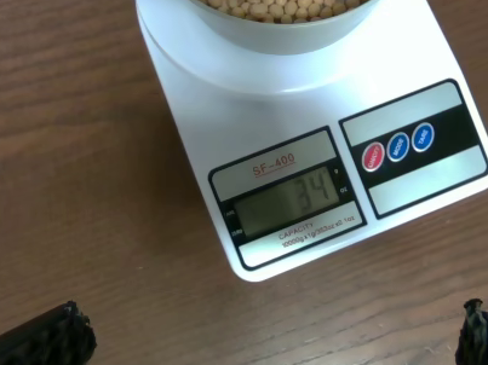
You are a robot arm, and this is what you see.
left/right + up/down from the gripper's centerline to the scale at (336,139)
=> Right 31 millimeters / up 8 millimeters
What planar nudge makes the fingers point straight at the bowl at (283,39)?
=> Right 3 millimeters / up 58 millimeters
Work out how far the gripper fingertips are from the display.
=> 115 millimeters
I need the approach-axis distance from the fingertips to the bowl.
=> 114 millimeters
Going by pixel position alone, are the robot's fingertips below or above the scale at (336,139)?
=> Below
